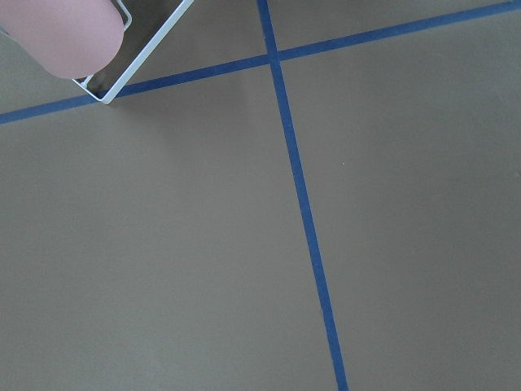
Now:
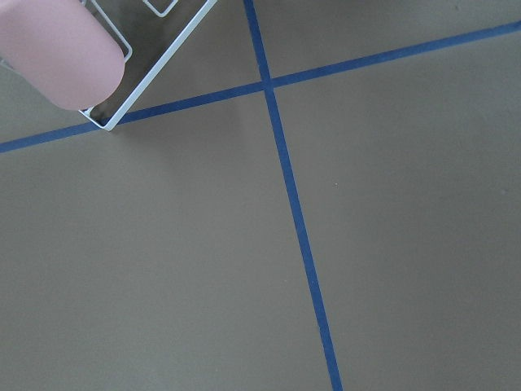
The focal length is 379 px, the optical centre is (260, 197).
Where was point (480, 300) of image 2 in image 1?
[488, 285]
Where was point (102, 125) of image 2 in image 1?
[100, 98]
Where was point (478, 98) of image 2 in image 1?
[494, 76]
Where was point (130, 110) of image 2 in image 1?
[129, 82]
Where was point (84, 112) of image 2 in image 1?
[80, 84]
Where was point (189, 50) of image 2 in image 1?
[191, 20]
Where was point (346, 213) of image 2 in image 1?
[353, 194]
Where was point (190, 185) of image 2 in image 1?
[191, 162]
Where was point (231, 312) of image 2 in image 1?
[232, 293]
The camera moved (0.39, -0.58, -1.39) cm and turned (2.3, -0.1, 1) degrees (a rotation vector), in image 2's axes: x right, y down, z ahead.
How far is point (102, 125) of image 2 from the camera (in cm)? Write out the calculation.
In image 1: (100, 98)
Lens distortion: small
With the camera's turn undone = (100, 98) rotated by (-2.3, 0.1, -1) degrees = (101, 117)
Parallax in y = 117 - 125 = -8 px, too small to triangulate
Depth by eye ≈ 38.7 cm
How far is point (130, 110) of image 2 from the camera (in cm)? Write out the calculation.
In image 1: (129, 82)
Lens distortion: small
With the camera's turn undone = (129, 82) rotated by (-2.3, 0.1, -1) degrees = (129, 101)
Parallax in y = 101 - 110 = -9 px, too small to triangulate
Depth by eye ≈ 39.1 cm
